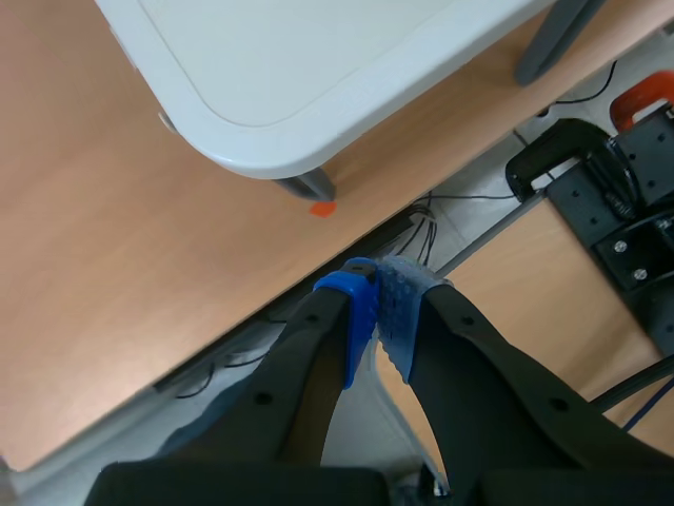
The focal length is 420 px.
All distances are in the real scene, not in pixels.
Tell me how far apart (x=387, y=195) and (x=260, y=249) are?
5.78 inches

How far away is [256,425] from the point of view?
62mm

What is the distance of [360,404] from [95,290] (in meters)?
0.851

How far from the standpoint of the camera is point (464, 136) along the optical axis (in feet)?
1.378

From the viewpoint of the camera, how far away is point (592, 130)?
364 millimetres

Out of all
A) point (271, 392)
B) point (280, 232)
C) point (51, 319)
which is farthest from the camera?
point (51, 319)

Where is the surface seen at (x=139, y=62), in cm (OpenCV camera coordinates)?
(-10.8, -10.7, 22.0)

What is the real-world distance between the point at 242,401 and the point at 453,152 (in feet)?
1.315

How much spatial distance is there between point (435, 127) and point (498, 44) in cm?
10.2

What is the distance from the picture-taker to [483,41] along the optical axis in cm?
21.2

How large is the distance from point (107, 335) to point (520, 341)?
0.449 m

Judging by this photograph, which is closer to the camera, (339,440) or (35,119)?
(35,119)

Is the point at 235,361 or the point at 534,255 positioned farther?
the point at 235,361

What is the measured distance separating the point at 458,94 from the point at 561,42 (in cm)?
10.4

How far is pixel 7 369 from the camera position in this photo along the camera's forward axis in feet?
1.611

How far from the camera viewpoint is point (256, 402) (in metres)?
0.068

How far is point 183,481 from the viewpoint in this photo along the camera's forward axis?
0.148 ft

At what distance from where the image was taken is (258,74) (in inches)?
8.42

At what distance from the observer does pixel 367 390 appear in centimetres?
116.2

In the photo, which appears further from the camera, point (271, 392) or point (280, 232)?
point (280, 232)

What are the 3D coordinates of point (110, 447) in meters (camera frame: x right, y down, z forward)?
(-0.661, 0.533, 1.175)

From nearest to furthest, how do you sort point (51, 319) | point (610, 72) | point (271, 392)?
point (271, 392) → point (51, 319) → point (610, 72)

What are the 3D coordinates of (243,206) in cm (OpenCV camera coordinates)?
(-10.5, -6.1, 45.2)
